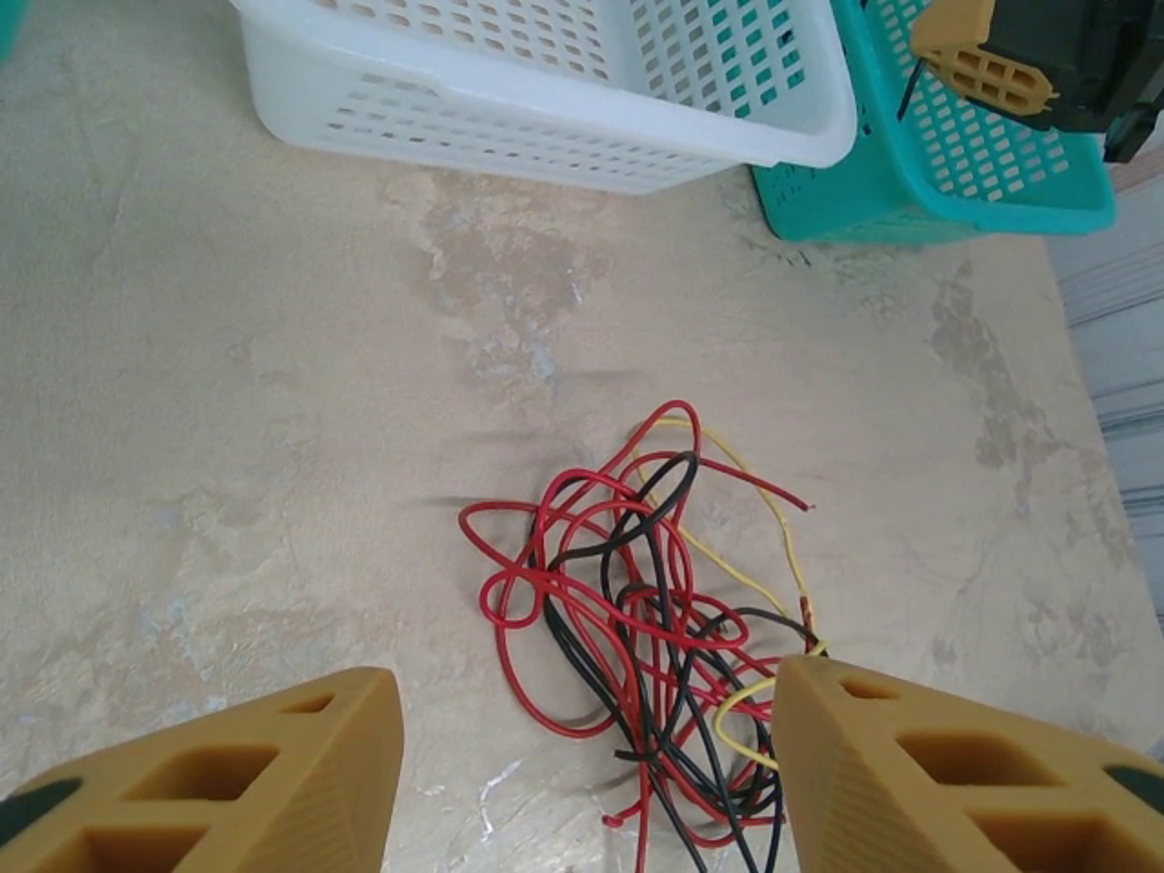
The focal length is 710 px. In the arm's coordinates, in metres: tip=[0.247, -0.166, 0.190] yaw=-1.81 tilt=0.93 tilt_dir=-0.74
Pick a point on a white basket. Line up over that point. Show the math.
White basket: pixel (608, 95)
Going straight down, the gripper lands at: (288, 675)
Gap right in the image ~ 0.051 m
Gap up in the image ~ 0.177 m
Image right, in the arm's axes = (cos(yaw), sin(yaw)) = (cos(-1.81), sin(-1.81)) = (-0.237, -0.972)
Image up, in the arm's axes = (-sin(yaw), cos(yaw)) = (0.972, -0.237)
Move = gap right * image right + gap up * image up = 0.051 * (-0.237, -0.972) + 0.177 * (0.972, -0.237) = (0.160, -0.092) m
Target = tip + move = (0.247, -0.166) + (0.160, -0.092) = (0.407, -0.258) m
Distance to move = sqrt(0.160**2 + (-0.092)**2) = 0.185 m
Lined up before moving (within 0.02 m)? 0.185 >= 0.02, so no
